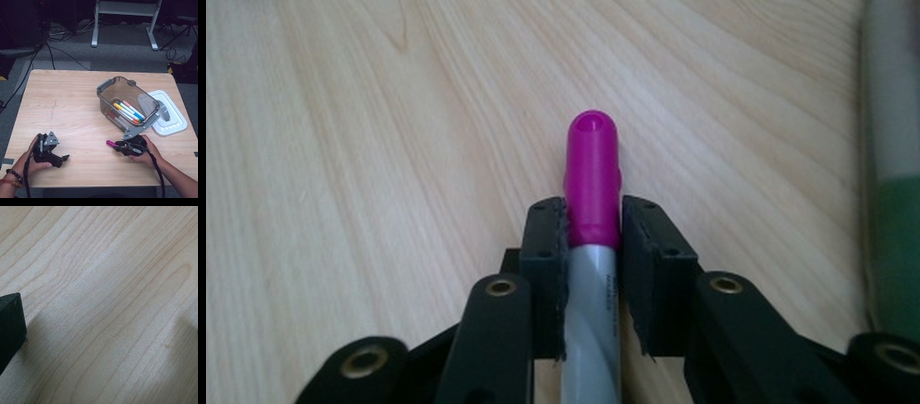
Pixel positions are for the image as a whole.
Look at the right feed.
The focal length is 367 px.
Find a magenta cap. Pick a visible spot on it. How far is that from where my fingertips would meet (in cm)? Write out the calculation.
Where the fingertips would meet: at (591, 223), depth: about 11.2 cm
Magenta cap: at (591, 169), depth: about 9.5 cm
Ahead = object depth - fingertip depth = 9.5 - 11.2 = -1.7 cm
Right of the fingertips: about -0.1 cm
Down from the fingertips: about -1.5 cm
Total distance = sqrt(ahead^2 + right^2 + down^2) = sqrt((-1.7)^2 + (-0.1)^2 + (-1.5)^2) = 2.3 cm
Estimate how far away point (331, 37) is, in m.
0.153
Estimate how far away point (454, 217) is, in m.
0.118
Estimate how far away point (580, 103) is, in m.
0.136
